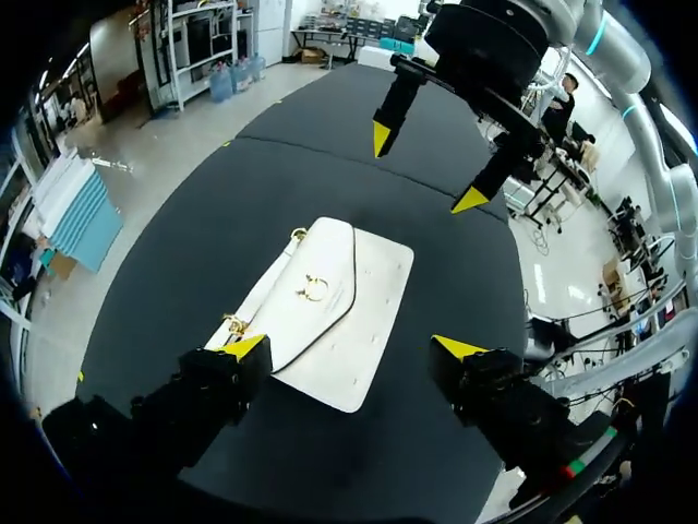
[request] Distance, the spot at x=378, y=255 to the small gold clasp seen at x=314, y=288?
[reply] 8.9 cm
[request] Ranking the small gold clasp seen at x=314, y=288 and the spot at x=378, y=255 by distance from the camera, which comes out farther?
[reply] the spot at x=378, y=255
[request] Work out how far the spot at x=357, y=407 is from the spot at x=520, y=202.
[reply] 217.9 cm
